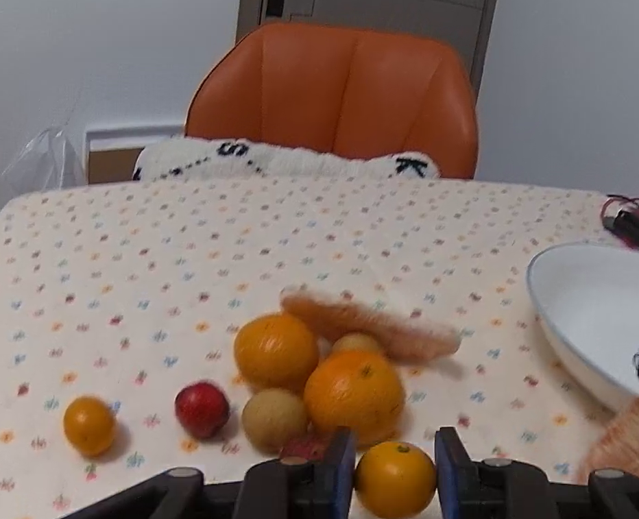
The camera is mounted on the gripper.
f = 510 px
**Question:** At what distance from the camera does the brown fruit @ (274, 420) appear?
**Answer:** roughly 0.193 m

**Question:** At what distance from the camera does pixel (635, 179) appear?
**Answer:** roughly 1.076 m

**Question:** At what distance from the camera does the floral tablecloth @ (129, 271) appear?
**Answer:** roughly 0.329 m

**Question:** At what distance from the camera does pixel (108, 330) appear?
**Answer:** roughly 0.270 m

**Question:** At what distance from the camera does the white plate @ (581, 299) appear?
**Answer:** roughly 0.309 m

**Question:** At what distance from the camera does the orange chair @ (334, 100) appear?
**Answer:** roughly 0.852 m

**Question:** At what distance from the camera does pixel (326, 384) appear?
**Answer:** roughly 0.200 m

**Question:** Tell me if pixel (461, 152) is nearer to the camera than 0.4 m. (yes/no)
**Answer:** no

